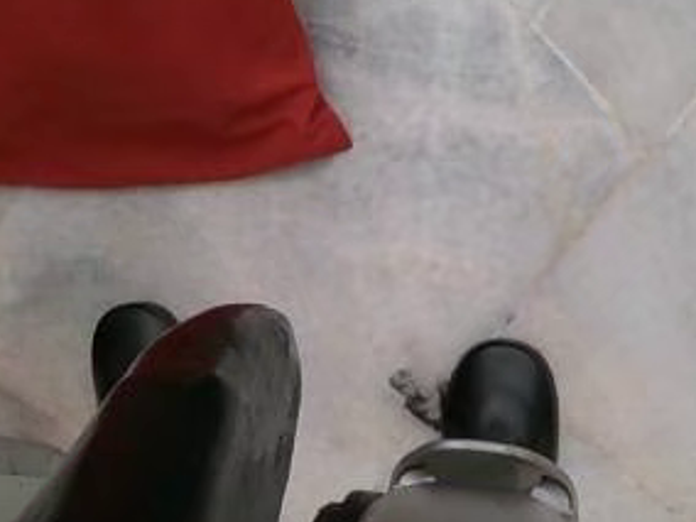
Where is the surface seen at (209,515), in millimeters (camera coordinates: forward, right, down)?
(66, -9, 17)

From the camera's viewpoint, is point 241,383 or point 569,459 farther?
point 569,459

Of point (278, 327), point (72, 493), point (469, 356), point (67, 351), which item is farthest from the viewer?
point (67, 351)

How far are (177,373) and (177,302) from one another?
1.989 ft

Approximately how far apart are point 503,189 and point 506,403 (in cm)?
15.0

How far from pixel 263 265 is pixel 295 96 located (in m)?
0.117

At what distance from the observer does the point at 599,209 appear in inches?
24.28

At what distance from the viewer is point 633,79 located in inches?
24.06

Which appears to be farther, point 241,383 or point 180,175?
point 180,175

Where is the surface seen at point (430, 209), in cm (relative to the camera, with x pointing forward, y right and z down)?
(63.8, 5.2, -3.4)

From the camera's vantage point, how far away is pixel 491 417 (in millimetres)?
534

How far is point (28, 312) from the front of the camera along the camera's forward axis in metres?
0.701

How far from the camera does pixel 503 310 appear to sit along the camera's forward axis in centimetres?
63.0

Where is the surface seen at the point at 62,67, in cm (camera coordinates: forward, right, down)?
(54.4, -15.6, -10.6)

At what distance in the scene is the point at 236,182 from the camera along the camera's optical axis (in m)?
0.664

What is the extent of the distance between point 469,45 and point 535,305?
0.170 metres

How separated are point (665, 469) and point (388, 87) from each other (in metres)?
0.298

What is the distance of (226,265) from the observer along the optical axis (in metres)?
0.667

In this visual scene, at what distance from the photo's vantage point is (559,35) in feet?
2.032

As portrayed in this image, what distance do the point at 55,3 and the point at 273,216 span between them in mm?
211

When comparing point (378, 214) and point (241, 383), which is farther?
point (378, 214)

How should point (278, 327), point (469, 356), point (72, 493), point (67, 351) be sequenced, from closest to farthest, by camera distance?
point (72, 493), point (278, 327), point (469, 356), point (67, 351)

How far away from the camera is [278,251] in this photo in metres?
0.659
